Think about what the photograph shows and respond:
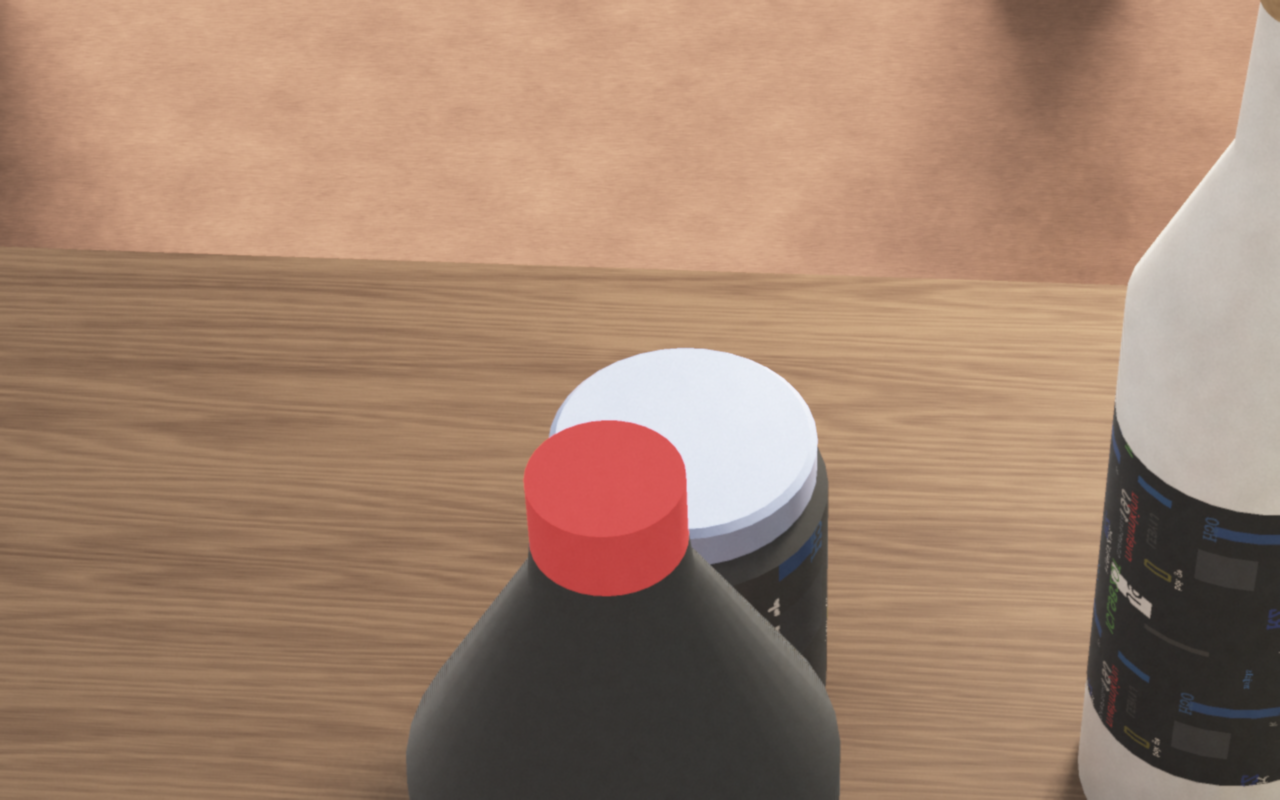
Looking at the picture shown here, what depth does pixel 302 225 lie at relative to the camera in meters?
2.318

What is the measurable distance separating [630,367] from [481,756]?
29.7 cm

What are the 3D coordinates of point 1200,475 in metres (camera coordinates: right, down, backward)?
(0.142, 0.019, -0.750)

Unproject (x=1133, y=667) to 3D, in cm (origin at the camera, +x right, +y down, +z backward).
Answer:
(13.6, 7.4, -81.5)

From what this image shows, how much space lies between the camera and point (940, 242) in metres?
2.275

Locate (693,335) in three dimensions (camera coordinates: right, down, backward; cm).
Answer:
(1.9, -2.2, -102.6)

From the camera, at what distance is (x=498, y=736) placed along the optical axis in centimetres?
56.8

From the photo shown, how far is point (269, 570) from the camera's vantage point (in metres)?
0.955

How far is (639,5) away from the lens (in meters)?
2.505

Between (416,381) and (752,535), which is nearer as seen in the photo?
(752,535)

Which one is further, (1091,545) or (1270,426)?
(1091,545)

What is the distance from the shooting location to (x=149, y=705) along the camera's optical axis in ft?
3.005

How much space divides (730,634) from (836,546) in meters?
0.388

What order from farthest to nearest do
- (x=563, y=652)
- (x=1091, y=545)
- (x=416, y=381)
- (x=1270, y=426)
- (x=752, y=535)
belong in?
(x=416, y=381) > (x=1091, y=545) > (x=752, y=535) > (x=1270, y=426) > (x=563, y=652)

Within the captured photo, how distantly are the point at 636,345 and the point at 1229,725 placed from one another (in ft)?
0.949

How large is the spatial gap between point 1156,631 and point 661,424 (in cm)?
15.0

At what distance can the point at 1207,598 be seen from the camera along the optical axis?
778 millimetres

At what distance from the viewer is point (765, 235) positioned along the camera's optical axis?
2.289 m

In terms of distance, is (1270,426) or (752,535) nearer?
(1270,426)

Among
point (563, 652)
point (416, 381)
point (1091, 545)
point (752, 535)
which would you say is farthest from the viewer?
point (416, 381)

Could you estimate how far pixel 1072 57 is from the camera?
2432 mm

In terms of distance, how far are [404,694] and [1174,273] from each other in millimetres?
299

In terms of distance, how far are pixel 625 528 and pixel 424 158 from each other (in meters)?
1.856
